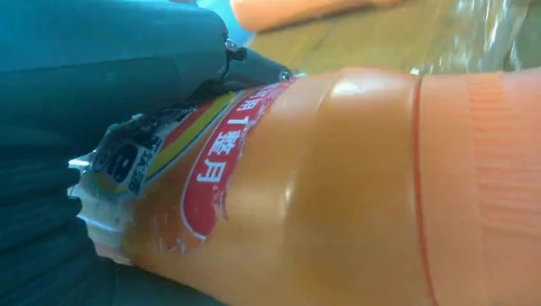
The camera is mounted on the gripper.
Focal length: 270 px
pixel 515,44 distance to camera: 187 mm
